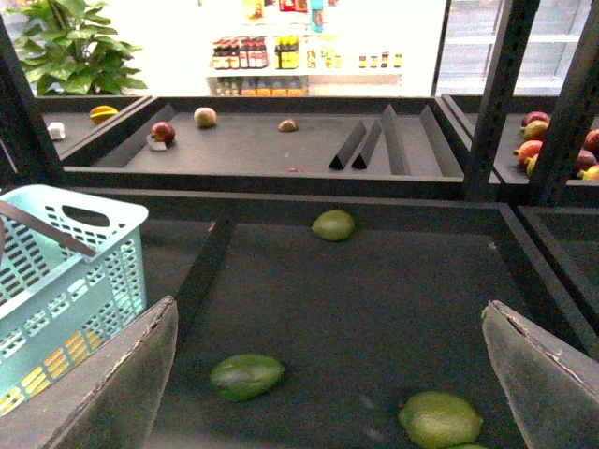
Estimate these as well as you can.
Q1. How far does the camera sit from the basket at (56, 281)?
A1. About 391 mm

Q2. How far does the camera sit from the spot at (407, 414)?
A2. About 440 mm

Q3. How far does the camera sit from the spot at (301, 280)?
A3. About 723 mm

